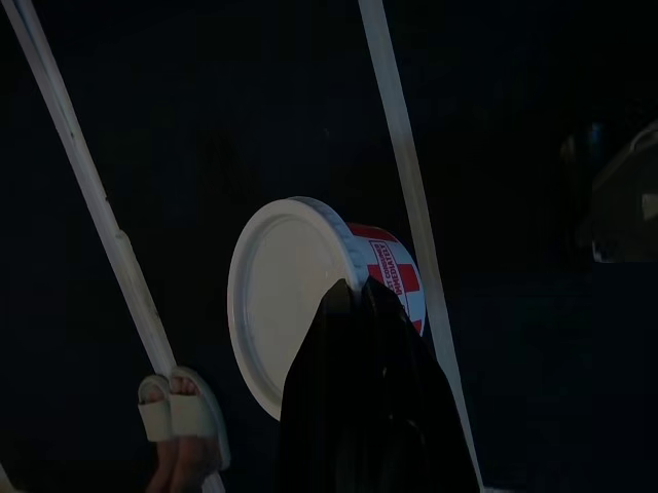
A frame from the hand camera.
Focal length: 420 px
(1) which one is more distant point [321, 134] or point [387, 264]
Solution: point [321, 134]
(2) Give me the depth of point [333, 100]. A rough figure will do.
Solution: 560 mm
(3) Camera-to-point [363, 297] range? A rough figure will do.
Solution: 94 mm
(4) camera to point [268, 255] distance pls
A rough figure will do.
Solution: 147 mm
